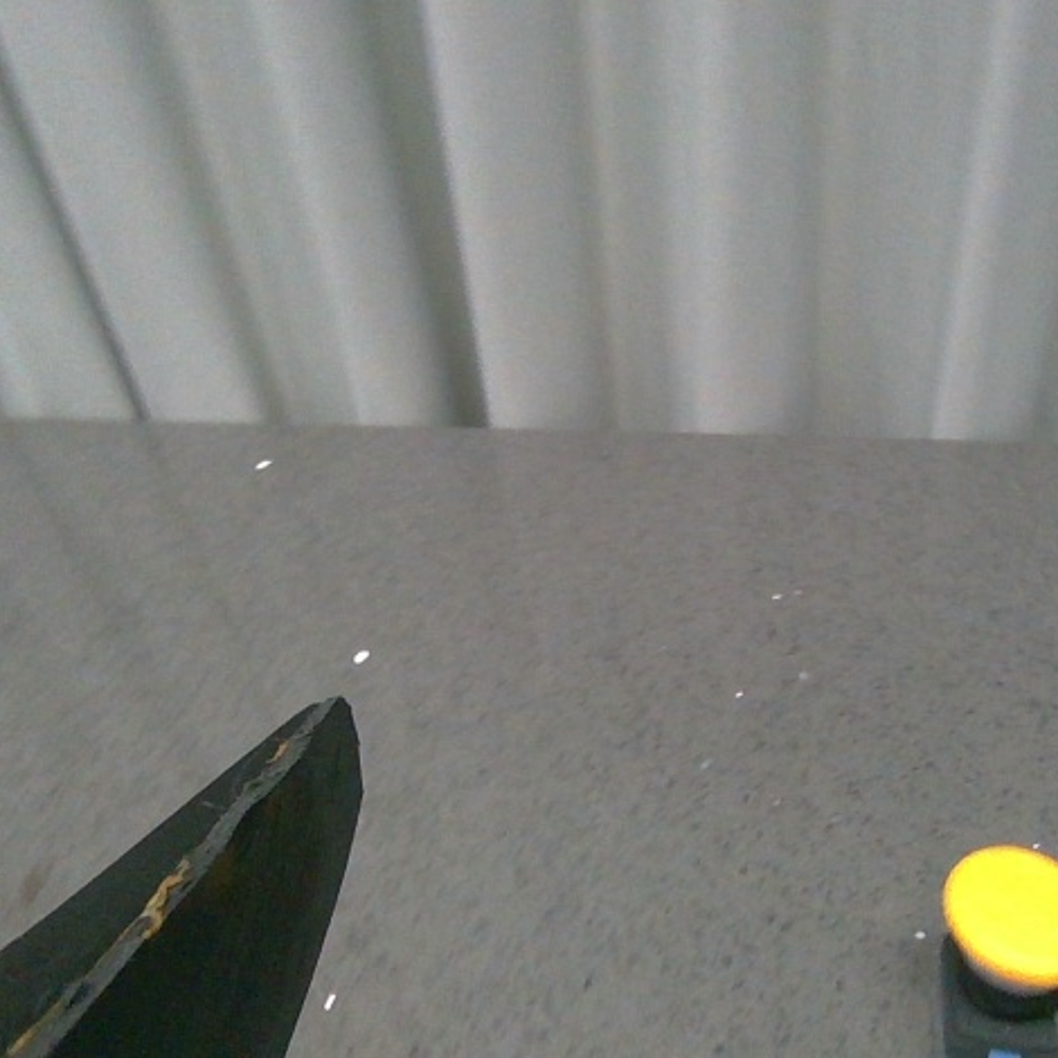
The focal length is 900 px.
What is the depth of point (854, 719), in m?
0.391
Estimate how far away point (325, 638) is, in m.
0.469
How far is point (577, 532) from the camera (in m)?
0.541
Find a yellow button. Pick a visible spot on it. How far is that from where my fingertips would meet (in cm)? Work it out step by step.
Where the fingertips would meet: pixel (697, 720), depth ≈ 10.2 cm
Yellow button: pixel (1020, 917), depth ≈ 22.6 cm
Forward = object depth − fingertip depth = 22.6 − 10.2 = 12.4 cm
Right of the fingertips ≈ 9.3 cm
Down from the fingertips ≈ 7.6 cm
Total distance = √(forward² + right² + down²) = √(12.4² + 9.3² + 7.6²) = 17.3 cm
